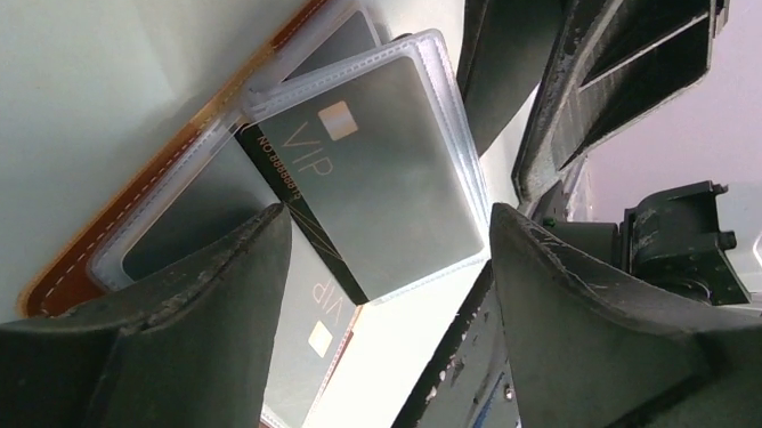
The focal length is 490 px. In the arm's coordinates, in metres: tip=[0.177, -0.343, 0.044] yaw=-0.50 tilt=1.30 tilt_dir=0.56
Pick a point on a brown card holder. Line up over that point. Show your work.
Brown card holder: pixel (63, 285)
Going straight down, the gripper lands at: (348, 214)
Offset right in the image ≈ -0.071 m
Offset up in the image ≈ -0.015 m
Image right, in the arm's axes = (cos(yaw), sin(yaw)) = (cos(-0.50), sin(-0.50)) = (0.878, -0.479)
Image up, in the arm's axes = (-sin(yaw), cos(yaw)) = (0.479, 0.878)
Move = offset right × image right + offset up × image up = -0.071 × (0.878, -0.479) + (-0.015) × (0.479, 0.878) = (-0.070, 0.021) m
Goal = tip + move = (0.177, -0.343) + (-0.070, 0.021) = (0.107, -0.322) m
Distance to move = √((-0.070)² + 0.021²) = 0.073 m
Lined up before the move (within 0.02 m)? 0.073 ≥ 0.02, so no
